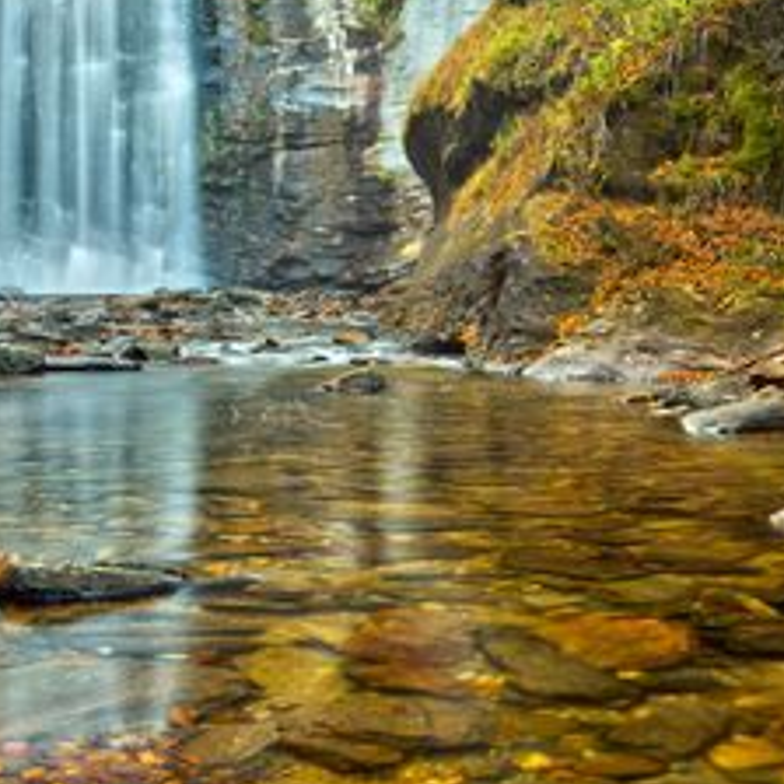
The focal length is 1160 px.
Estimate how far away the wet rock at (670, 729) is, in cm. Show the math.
Edge pixels: (606, 738), (733, 719)
Physical size ~ 26.6 cm
Apparent size = sqrt((733 - 606)**2 + (738 - 719)**2) = 128 px
Distance = focal length * physical size / apparent size = 1160 * 26.6 / 128 = 241.1 cm
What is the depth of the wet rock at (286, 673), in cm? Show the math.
Edge pixels: (242, 673), (340, 661)
Physical size ~ 24.0 cm
Apparent size = sqrt((340 - 242)**2 + (673 - 661)**2) = 99 px
Distance = focal length * physical size / apparent size = 1160 * 24.0 / 99 = 281.2 cm
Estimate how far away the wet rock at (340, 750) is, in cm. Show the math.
Edge pixels: (276, 741), (399, 764)
Physical size ~ 25.0 cm
Apparent size = sqrt((399 - 276)**2 + (764 - 741)**2) = 125 px
Distance = focal length * physical size / apparent size = 1160 * 25.0 / 125 = 232.0 cm
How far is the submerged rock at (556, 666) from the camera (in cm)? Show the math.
Edge pixels: (480, 631), (617, 698)
Physical size ~ 36.9 cm
Apparent size = sqrt((617 - 480)**2 + (698 - 631)**2) = 153 px
Distance = focal length * physical size / apparent size = 1160 * 36.9 / 153 = 279.8 cm
